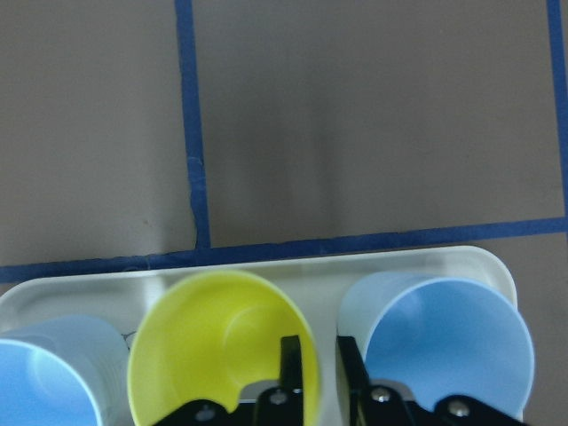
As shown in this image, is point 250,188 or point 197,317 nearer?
point 197,317

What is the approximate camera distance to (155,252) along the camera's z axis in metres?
0.24

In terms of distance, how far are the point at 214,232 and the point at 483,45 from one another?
206 millimetres

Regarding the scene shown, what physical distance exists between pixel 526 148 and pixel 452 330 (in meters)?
0.13

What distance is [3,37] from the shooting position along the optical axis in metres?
0.22

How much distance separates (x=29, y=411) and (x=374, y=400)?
0.20m

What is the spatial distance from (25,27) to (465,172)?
0.890ft

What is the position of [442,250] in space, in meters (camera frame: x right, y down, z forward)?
(0.095, 0.024, 0.254)

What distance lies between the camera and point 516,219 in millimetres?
265

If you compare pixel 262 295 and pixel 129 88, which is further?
pixel 129 88

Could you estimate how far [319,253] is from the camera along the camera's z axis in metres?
0.25

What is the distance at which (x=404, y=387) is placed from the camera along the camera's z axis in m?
0.13

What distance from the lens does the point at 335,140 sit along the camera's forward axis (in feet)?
0.82

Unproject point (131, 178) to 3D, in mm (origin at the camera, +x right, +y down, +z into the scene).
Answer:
(-89, -19, 234)

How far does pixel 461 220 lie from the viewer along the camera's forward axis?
0.26 m

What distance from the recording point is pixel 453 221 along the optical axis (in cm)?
26.0

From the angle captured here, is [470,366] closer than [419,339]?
Yes
